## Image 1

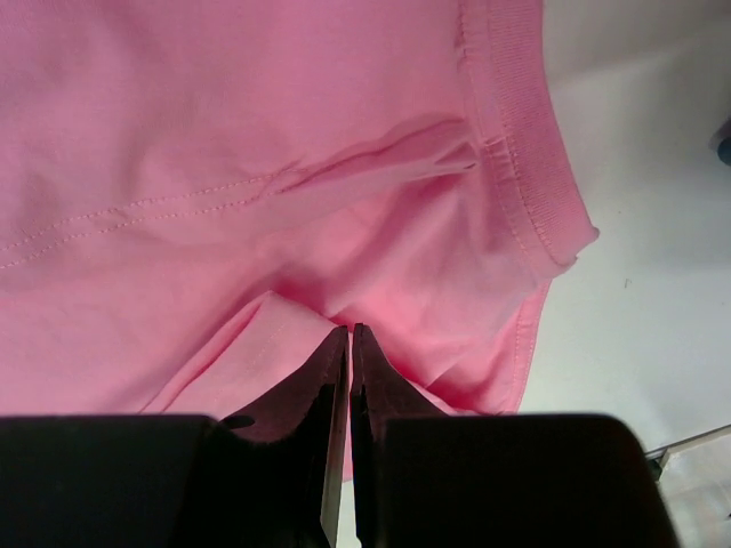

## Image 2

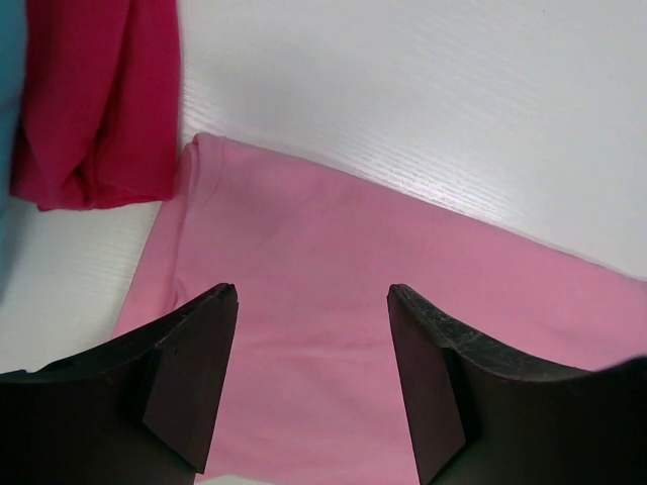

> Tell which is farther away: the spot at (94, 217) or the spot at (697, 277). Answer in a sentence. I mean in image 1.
For the spot at (94, 217) versus the spot at (697, 277), the deeper object is the spot at (697, 277).
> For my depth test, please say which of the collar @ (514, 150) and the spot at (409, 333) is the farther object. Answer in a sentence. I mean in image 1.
Looking at the collar @ (514, 150) and the spot at (409, 333), the one further back is the spot at (409, 333).
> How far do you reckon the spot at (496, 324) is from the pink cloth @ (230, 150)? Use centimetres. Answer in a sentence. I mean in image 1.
The distance from the spot at (496, 324) to the pink cloth @ (230, 150) is 12.6cm.
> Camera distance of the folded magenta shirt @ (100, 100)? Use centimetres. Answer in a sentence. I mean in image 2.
In camera coordinates, the folded magenta shirt @ (100, 100) has a depth of 16.5cm.
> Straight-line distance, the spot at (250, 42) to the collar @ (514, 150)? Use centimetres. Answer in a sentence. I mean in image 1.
The collar @ (514, 150) lies at a distance from the spot at (250, 42) of about 8.8cm.
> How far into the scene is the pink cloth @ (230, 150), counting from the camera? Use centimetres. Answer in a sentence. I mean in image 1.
The pink cloth @ (230, 150) is at a depth of 13.3cm.
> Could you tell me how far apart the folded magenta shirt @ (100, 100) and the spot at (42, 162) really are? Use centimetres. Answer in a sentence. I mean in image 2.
The folded magenta shirt @ (100, 100) and the spot at (42, 162) are 3.4cm apart.
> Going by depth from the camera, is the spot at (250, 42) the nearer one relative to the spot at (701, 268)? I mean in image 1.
yep
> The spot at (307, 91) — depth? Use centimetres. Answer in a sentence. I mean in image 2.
The range from the camera to the spot at (307, 91) is 20.4cm.
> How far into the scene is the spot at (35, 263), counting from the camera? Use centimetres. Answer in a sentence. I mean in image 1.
As far as I can tell, the spot at (35, 263) is 14.6cm from the camera.
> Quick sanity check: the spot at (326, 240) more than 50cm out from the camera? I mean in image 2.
nope
